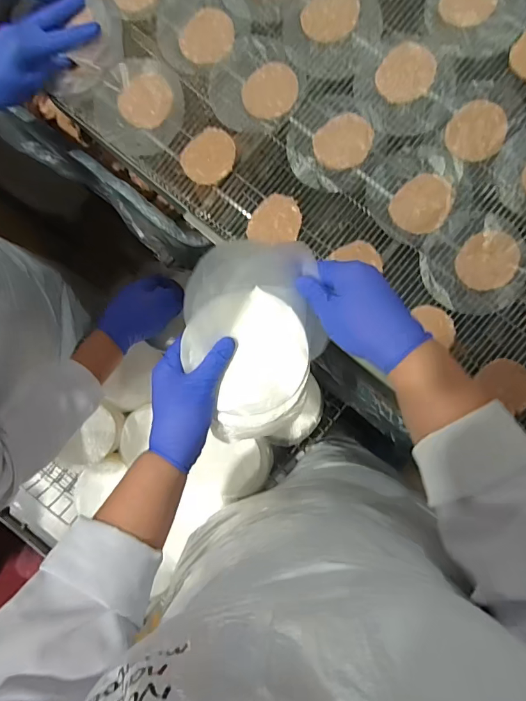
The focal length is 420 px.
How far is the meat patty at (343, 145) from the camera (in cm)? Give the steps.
Edge pixels: (312, 140), (373, 140)
Real size: about 7.6 cm
Apparent size = 373 - 312 = 61 px
Distance = focal length * real size / apparent size = 420 * 7.6 / 61 = 52.3 cm
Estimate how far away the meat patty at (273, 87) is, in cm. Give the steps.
Edge pixels: (270, 61), (270, 120)
Real size: about 7.5 cm
Apparent size = 120 - 61 = 59 px
Distance = focal length * real size / apparent size = 420 * 7.5 / 59 = 53.4 cm
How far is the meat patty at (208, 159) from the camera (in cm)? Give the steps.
Edge pixels: (188, 177), (231, 135)
Real size: about 7.7 cm
Apparent size = sqrt((231 - 188)^2 + (177 - 135)^2) = 60 px
Distance = focal length * real size / apparent size = 420 * 7.7 / 60 = 53.9 cm
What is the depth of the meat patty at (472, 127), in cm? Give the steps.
Edge pixels: (444, 131), (507, 131)
Real size: about 7.7 cm
Apparent size = 507 - 444 = 63 px
Distance = focal length * real size / apparent size = 420 * 7.7 / 63 = 51.3 cm
